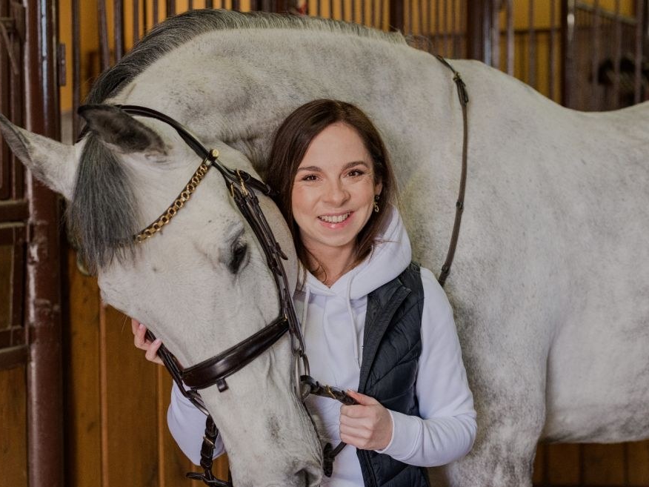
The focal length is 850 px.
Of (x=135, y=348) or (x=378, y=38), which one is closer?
(x=378, y=38)

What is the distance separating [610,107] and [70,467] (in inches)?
120

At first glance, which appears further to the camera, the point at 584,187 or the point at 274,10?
the point at 274,10

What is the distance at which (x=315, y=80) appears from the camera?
4.85 feet

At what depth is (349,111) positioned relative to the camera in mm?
1315

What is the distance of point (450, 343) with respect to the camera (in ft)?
4.31

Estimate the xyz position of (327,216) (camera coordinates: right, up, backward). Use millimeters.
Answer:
(5, 42, -1289)

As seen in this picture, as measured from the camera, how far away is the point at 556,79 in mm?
5481

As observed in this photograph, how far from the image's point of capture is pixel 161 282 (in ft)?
3.71

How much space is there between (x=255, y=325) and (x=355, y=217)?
0.24 m

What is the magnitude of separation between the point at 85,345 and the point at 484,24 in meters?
2.13

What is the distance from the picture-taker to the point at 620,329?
171 centimetres

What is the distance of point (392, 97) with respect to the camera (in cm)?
157

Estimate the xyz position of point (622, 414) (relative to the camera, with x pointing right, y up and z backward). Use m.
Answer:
(0.64, -0.37, -1.79)

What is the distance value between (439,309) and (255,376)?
326 mm

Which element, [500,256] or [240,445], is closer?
[240,445]

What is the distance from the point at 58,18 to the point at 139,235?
1037mm

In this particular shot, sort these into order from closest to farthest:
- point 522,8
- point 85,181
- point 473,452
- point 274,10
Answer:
1. point 85,181
2. point 473,452
3. point 274,10
4. point 522,8

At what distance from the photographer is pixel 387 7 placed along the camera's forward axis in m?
4.24

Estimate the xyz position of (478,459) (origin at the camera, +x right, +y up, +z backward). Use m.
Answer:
(0.28, -0.40, -1.54)

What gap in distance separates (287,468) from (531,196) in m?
0.77

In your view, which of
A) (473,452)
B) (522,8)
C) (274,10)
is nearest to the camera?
(473,452)

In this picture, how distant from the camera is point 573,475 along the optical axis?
3.32 m
